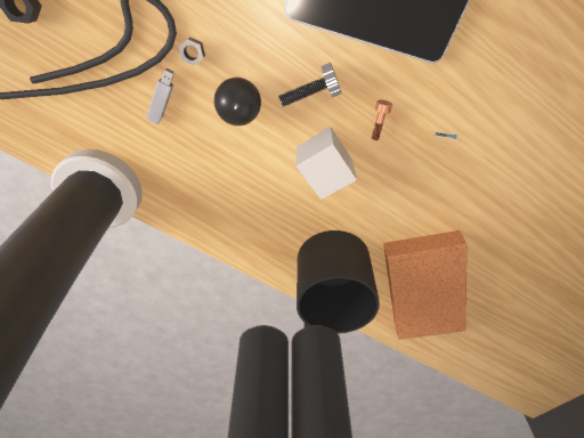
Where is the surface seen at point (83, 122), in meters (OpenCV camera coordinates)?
(-0.209, -0.097, 0.399)

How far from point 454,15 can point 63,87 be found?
356 mm

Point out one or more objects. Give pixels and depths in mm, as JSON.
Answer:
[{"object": "mug", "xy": [335, 294], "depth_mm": 502}, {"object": "ball", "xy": [237, 102], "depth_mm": 341}, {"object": "plug", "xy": [161, 97], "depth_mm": 372}, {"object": "nut", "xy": [187, 56], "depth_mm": 355}, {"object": "block", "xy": [325, 163], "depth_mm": 371}, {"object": "bolt", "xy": [314, 87], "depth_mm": 356}]

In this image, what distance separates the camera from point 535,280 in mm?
508

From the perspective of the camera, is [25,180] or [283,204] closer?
[283,204]

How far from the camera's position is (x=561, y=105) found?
1.240 feet

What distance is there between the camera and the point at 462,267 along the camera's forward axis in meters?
0.46

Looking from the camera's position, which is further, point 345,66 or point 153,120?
point 153,120

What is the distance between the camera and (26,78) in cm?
37.5

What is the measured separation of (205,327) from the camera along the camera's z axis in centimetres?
190.2

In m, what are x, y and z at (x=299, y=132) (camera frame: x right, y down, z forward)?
(0.007, -0.087, 0.400)

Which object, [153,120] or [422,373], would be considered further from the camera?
[422,373]

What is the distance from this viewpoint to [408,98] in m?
0.38

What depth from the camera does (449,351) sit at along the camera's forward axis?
23.42 inches

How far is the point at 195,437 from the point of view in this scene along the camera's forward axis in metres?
2.51

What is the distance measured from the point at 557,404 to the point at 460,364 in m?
0.21

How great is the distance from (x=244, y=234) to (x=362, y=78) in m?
0.22

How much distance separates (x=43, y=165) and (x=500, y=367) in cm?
68.2
